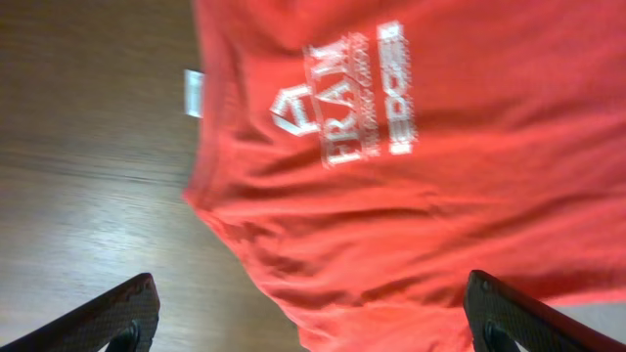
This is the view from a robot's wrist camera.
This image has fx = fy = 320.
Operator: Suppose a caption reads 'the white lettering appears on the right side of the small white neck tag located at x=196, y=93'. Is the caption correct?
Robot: yes
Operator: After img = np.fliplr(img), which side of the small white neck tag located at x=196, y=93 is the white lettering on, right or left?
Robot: left
